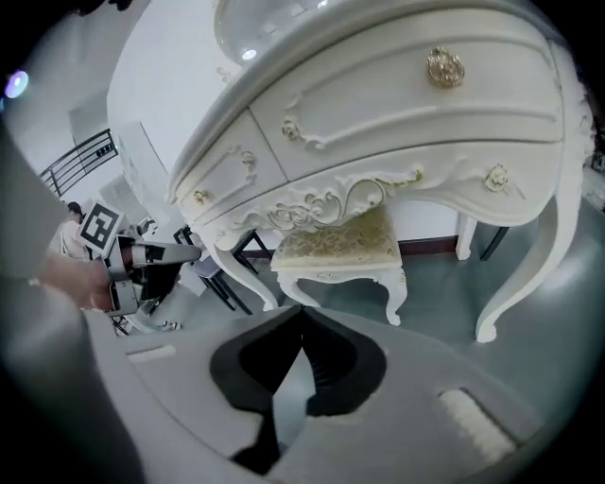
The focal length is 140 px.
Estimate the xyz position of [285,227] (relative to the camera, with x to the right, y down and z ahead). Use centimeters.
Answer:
(-3.0, -1.9, 25.1)

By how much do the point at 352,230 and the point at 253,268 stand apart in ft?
3.158

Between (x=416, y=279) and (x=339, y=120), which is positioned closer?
(x=339, y=120)

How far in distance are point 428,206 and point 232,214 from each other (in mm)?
700

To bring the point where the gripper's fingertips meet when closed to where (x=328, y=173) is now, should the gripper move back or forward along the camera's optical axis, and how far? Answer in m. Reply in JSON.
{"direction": "forward", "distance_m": 0.054}

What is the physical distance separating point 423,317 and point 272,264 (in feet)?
2.041

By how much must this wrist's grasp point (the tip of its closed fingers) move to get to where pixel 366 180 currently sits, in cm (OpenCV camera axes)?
(7.7, -11.7, 3.8)

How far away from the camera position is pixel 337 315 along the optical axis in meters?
0.090

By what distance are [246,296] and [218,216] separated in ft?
2.856

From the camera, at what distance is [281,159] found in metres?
0.174

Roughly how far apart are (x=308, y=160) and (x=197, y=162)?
22.1 centimetres

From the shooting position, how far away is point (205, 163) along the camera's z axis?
8.43 inches

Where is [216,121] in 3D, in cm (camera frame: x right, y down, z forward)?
(-12.0, -16.3, 14.9)

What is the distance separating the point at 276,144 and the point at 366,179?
4.65 inches

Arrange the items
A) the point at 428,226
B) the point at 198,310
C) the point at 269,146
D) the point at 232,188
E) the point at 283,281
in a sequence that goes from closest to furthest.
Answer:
1. the point at 269,146
2. the point at 232,188
3. the point at 283,281
4. the point at 428,226
5. the point at 198,310

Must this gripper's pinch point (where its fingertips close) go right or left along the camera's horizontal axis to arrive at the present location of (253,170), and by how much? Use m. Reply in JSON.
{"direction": "left", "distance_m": 0.068}

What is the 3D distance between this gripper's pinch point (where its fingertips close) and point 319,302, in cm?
66.2

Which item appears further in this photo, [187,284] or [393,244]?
[187,284]

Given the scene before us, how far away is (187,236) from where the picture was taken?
815 mm

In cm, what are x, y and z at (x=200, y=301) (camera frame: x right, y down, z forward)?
(-100.4, 62.5, 116.7)

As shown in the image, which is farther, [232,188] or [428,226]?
[428,226]

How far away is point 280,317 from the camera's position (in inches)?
3.37

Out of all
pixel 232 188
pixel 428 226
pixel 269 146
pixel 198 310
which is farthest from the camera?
pixel 198 310

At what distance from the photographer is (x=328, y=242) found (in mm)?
355

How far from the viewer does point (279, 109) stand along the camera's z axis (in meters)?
0.128

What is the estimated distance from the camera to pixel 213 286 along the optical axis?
843 mm

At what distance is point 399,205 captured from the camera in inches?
20.81
